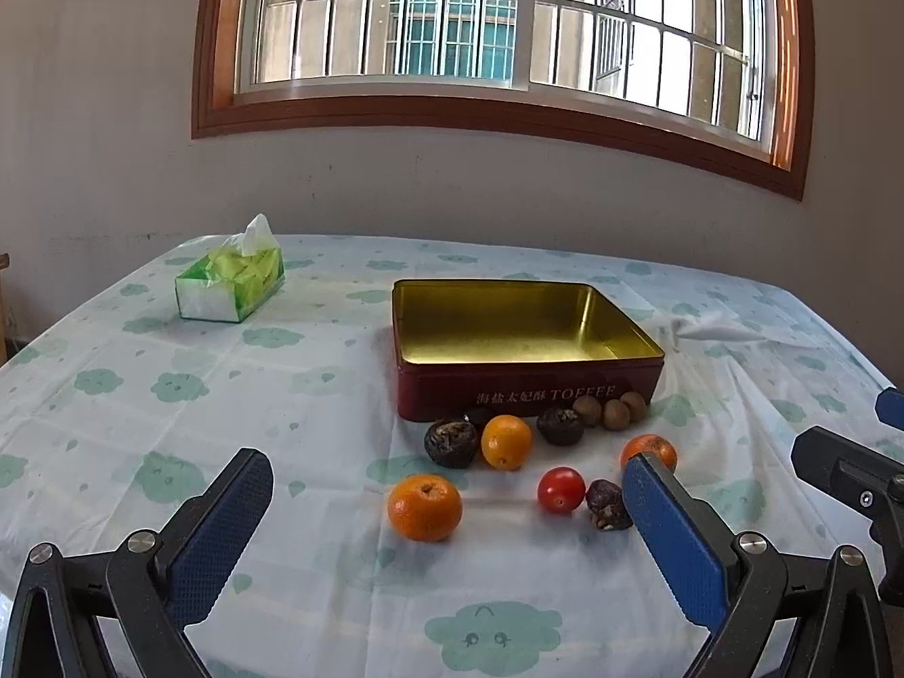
Could you tell me whether the dark fruit seen at (453, 439) would fit into a gap 2cm wide? Yes or no?
No.
How far from the camera would you say the green tissue box seen at (224, 286) is? Answer in centimeters. Tell me briefly.
The camera is 42.4cm from the green tissue box seen at (224, 286).
Please estimate how far the dark fruit seen at (453, 439) lies from the tomato seen at (563, 491). Answer in centimeters. Tell me briefly.
~8.2cm
